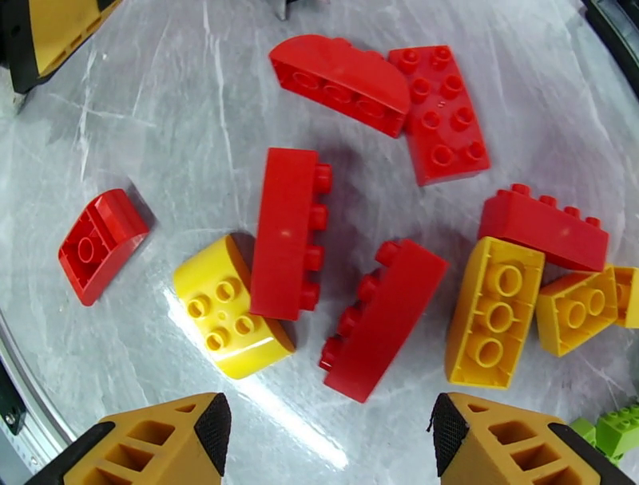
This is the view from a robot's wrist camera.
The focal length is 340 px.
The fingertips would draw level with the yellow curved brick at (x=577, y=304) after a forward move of 4 centimeters.
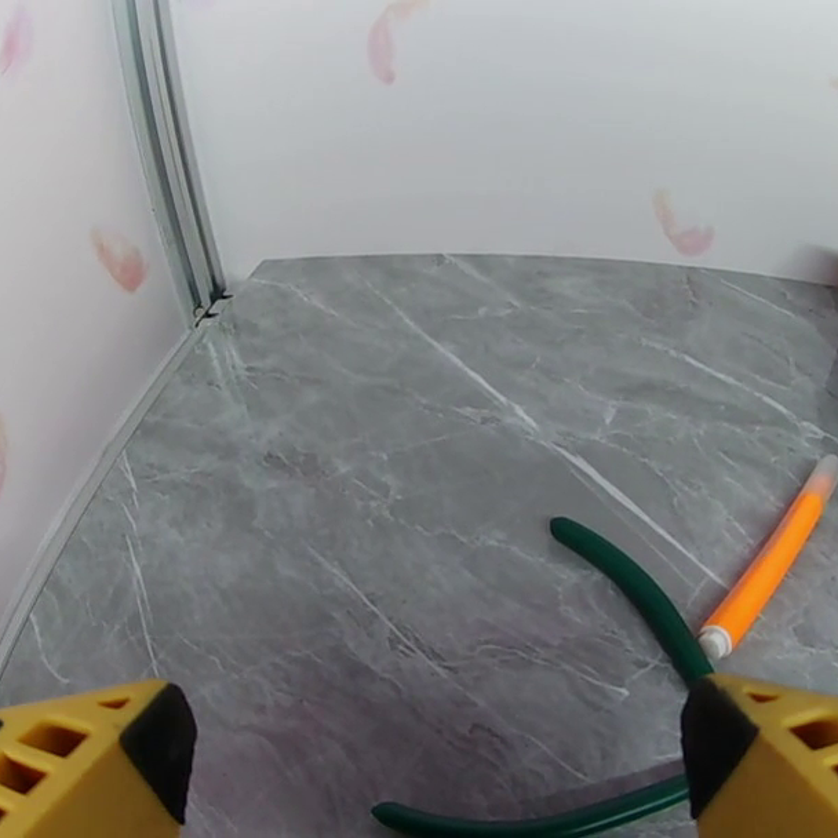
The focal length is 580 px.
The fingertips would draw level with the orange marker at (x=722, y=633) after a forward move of 7 centimeters.
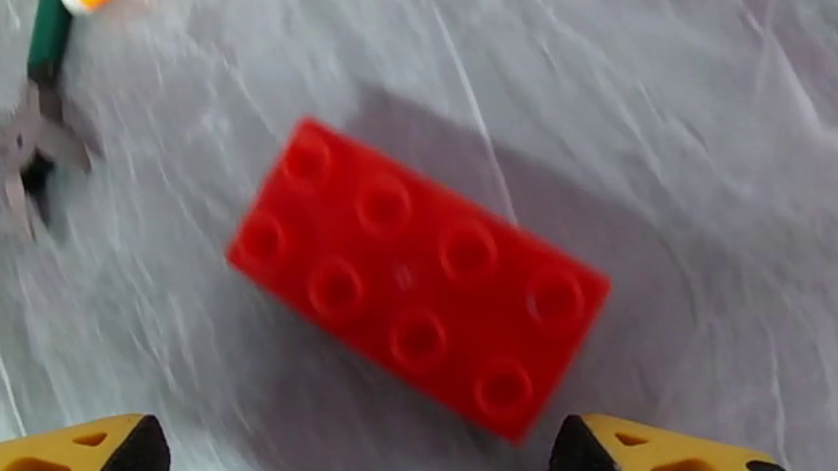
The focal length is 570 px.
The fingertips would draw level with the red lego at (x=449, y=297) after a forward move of 1 centimeter.
